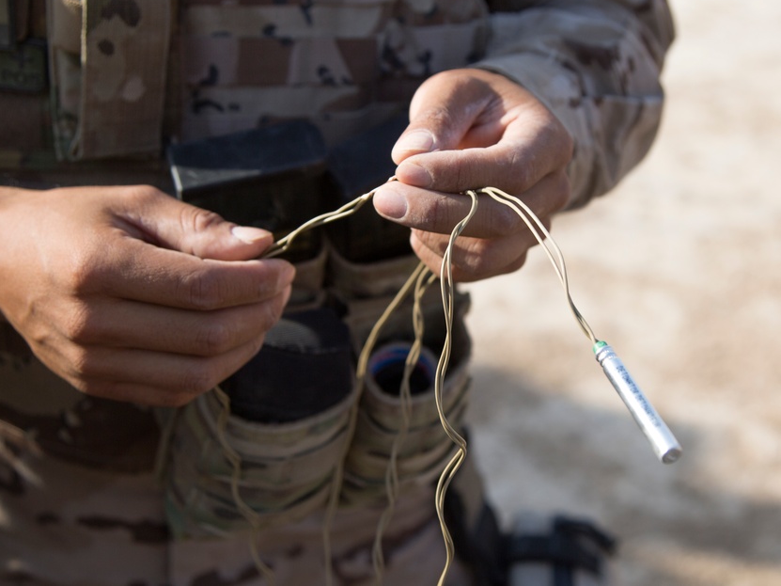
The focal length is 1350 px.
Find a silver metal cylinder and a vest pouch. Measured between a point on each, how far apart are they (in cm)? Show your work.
Silver metal cylinder: pixel (638, 404), depth ≈ 59.9 cm
Vest pouch: pixel (383, 379), depth ≈ 86.0 cm
Gap in the image plane ≈ 10.0 cm
Depth gap = 86.0 − 59.9 = 26.1 cm
Straight-line distance = √(gap in the image plane² + depth gap²) = √(10.0² + 26.1²) = 28.0 cm
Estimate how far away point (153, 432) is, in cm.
88.0
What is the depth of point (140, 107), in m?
0.82
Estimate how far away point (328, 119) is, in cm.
87.1
